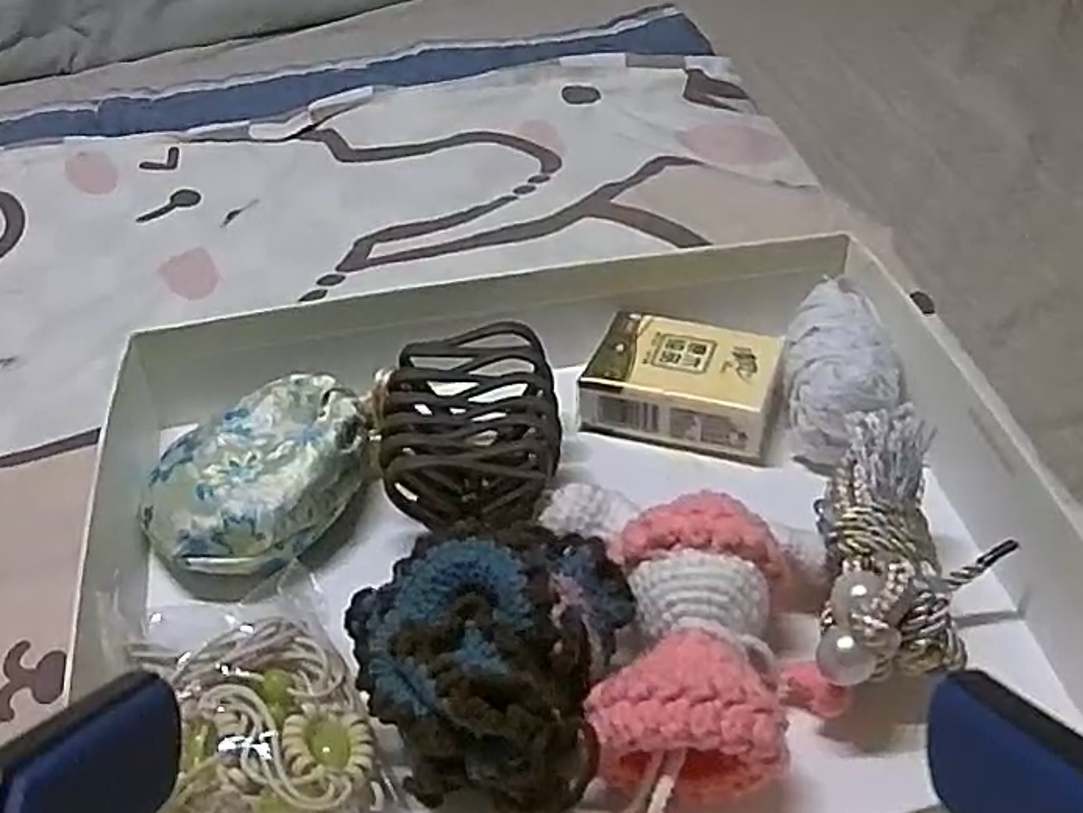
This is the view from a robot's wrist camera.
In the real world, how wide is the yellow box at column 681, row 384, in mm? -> 74 millimetres.
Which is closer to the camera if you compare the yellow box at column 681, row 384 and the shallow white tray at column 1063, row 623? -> The shallow white tray.
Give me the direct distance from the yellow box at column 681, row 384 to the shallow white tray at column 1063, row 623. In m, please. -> 0.174 metres.
